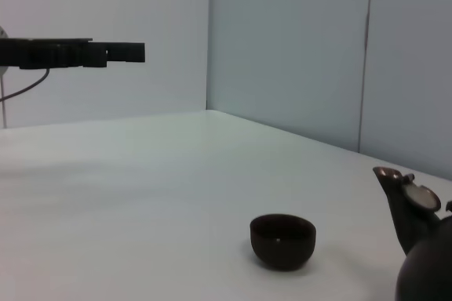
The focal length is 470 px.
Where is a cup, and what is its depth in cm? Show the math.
Pixel: (282, 240)
Opposite edges: (250, 242), (315, 242)
Apparent size = 315 − 250 = 65 px
True size ≈ 4.9 cm
Depth = focal length × true size ÷ apparent size = 470 × 4.9 ÷ 65 = 35.4 cm
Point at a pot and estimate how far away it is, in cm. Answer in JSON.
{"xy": [421, 238], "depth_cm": 29.4}
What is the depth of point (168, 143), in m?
0.728
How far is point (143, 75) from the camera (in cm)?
91.3
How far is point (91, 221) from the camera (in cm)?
44.6
